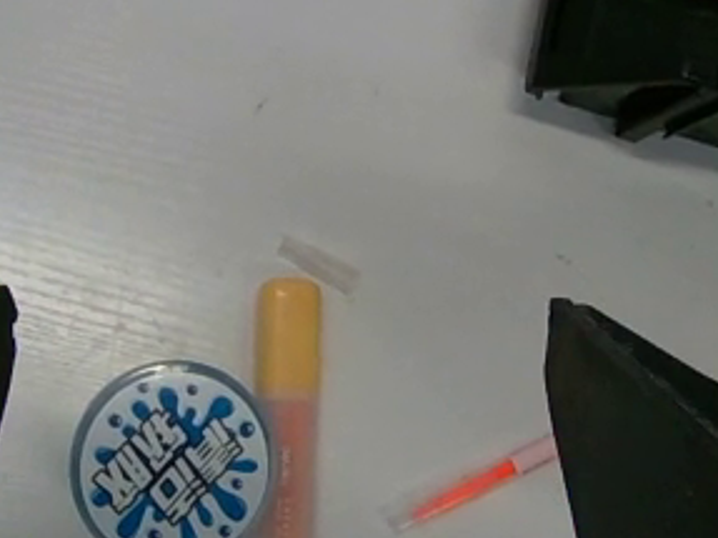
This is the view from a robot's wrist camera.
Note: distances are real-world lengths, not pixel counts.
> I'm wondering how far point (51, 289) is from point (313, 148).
Somewhere around 11.8 centimetres.
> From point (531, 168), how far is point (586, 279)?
approx 5.2 centimetres
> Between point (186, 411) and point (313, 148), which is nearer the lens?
Should be point (186, 411).
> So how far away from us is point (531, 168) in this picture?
I'd say 42.3 centimetres.
